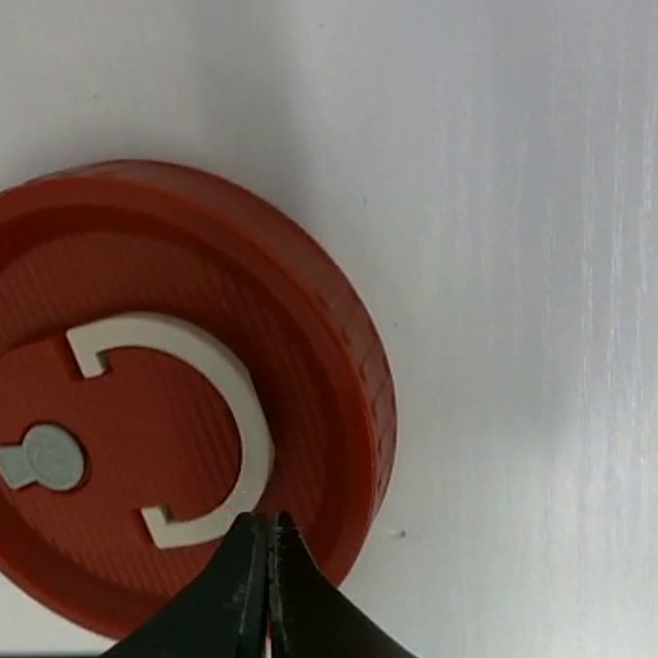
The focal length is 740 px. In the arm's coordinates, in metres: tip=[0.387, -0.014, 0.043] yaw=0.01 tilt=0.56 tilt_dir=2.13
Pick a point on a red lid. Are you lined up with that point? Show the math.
Red lid: at (139, 357)
Going straight down, the gripper lands at: (284, 498)
Gap right in the picture ≈ -0.031 m
Gap up in the picture ≈ 0.030 m
Picture right, in the arm's axes = (cos(yaw), sin(yaw)) = (cos(0.01), sin(0.01)) = (1.000, 0.010)
Picture up, in the arm's axes = (-sin(yaw), cos(yaw)) = (-0.010, 1.000)
Move = gap right × picture right + gap up × picture up = -0.031 × (1.000, 0.010) + 0.030 × (-0.010, 1.000) = (-0.031, 0.030) m
Goal = tip + move = (0.387, -0.014) + (-0.031, 0.030) = (0.356, 0.016) m
Distance to move = √((-0.031)² + 0.030²) = 0.043 m
Lined up (within 0.02 m)? 0.043 ≥ 0.02, so no
